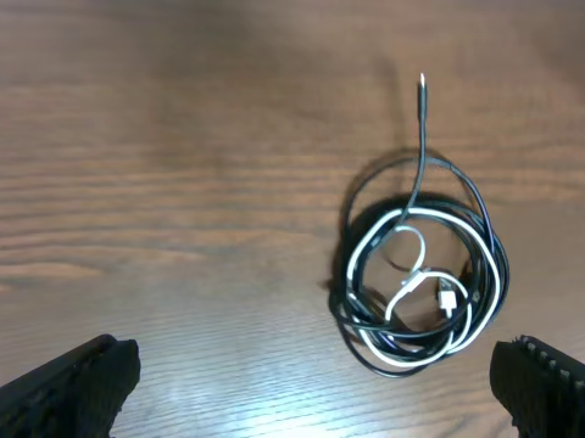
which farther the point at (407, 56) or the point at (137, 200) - the point at (407, 56)
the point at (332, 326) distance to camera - 326 mm
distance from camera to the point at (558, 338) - 363 mm
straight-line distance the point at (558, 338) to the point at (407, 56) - 304 mm
